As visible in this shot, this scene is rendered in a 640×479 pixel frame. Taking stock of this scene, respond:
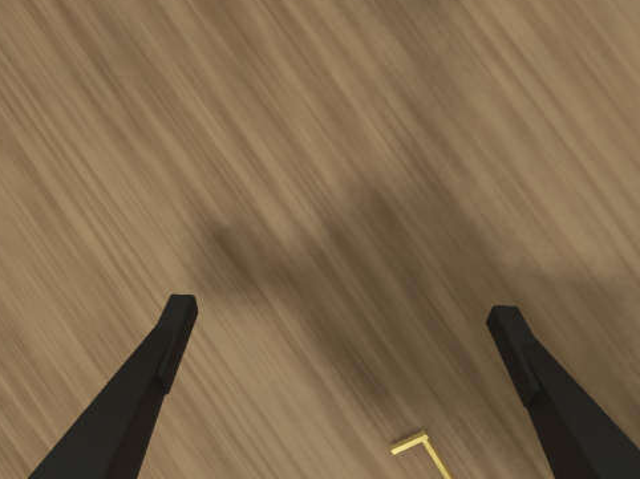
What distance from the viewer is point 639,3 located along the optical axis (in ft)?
0.471

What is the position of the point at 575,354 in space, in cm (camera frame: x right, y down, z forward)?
(10.4, 4.7, 15.7)

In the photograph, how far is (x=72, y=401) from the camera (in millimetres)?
200

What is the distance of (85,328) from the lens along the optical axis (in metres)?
0.195

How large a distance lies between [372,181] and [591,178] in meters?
0.084

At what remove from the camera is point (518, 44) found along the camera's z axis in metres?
0.151

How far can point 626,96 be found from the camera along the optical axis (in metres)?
0.147

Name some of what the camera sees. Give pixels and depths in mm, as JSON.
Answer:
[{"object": "hex key", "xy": [441, 467], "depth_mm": 166}]

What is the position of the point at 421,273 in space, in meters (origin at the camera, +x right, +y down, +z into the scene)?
(0.043, 0.015, 0.164)

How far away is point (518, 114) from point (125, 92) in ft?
0.571

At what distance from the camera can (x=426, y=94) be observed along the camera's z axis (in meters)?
0.158

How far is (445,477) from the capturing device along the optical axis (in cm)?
16.6

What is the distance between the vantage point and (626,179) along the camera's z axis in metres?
0.149

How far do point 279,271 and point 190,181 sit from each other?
2.35 inches

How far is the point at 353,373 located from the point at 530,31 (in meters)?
0.157
